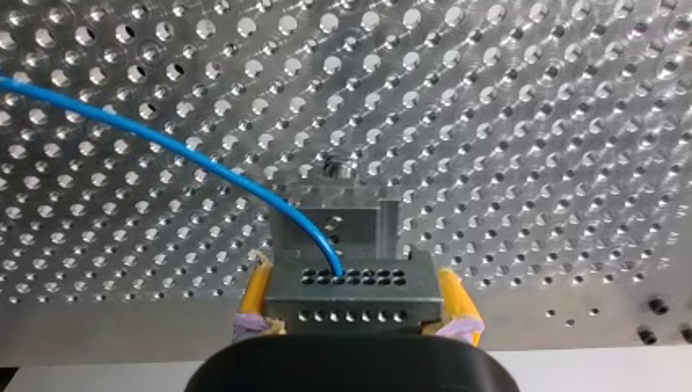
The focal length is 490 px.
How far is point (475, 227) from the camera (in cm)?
30.5
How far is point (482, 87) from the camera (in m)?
0.26
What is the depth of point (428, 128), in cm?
26.9
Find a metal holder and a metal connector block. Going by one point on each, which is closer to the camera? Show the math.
Metal holder: at (335, 224), depth: about 14.9 cm
Metal connector block: at (351, 286), depth: about 11.6 cm
Compare the depths: 11.6 < 14.9
Closer to the camera: metal connector block
